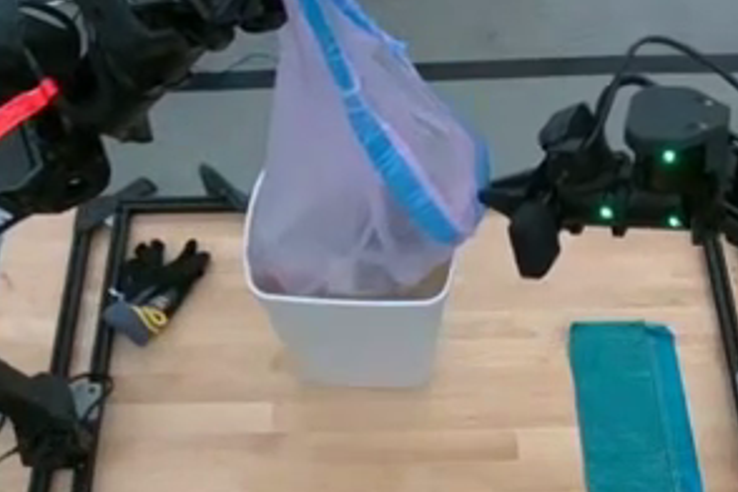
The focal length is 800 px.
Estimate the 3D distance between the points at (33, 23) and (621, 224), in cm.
47.8
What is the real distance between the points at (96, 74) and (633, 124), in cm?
39.2
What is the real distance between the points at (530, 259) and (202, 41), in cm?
31.5
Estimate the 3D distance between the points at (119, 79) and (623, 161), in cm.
41.5
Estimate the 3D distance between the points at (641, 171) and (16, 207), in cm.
48.7
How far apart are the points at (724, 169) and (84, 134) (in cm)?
49.3
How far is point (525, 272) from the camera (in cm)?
69.3
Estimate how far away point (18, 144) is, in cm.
58.7
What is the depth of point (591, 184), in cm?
68.3
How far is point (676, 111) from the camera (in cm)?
61.0
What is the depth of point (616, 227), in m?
0.706
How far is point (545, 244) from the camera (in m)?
0.669
